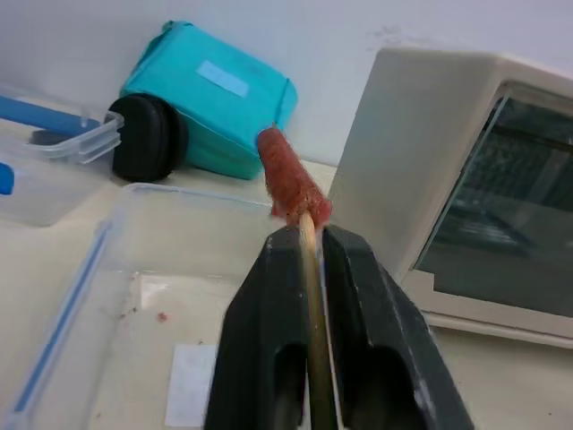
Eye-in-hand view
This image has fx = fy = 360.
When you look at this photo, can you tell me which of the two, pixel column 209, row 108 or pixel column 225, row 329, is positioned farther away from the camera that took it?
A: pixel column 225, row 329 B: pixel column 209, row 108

B

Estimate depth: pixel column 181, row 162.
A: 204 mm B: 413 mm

B

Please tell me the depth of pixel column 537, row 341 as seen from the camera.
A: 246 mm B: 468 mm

A

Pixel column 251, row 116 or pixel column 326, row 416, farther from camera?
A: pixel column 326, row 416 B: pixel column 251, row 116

B

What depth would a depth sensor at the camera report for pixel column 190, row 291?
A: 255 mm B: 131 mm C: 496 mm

A

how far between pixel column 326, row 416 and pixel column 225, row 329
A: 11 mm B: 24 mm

B

